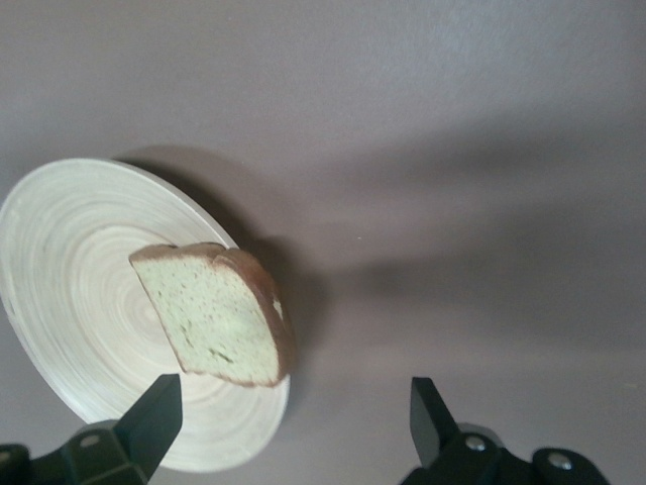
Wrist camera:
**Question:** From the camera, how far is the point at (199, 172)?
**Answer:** Maybe 30.4 centimetres.

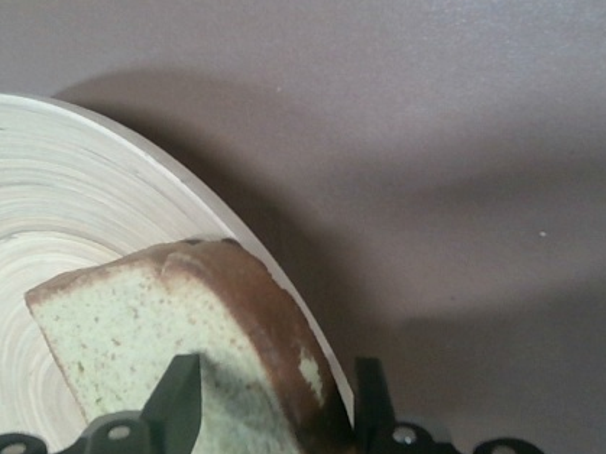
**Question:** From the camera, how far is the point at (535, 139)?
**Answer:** Maybe 16.9 centimetres.

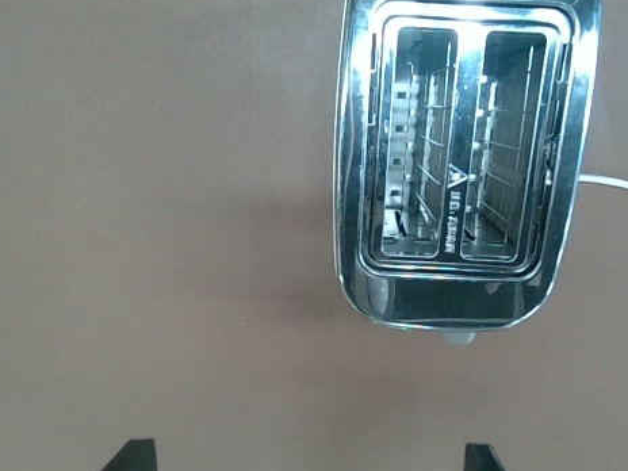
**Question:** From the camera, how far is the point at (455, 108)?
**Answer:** Maybe 31.9 centimetres.

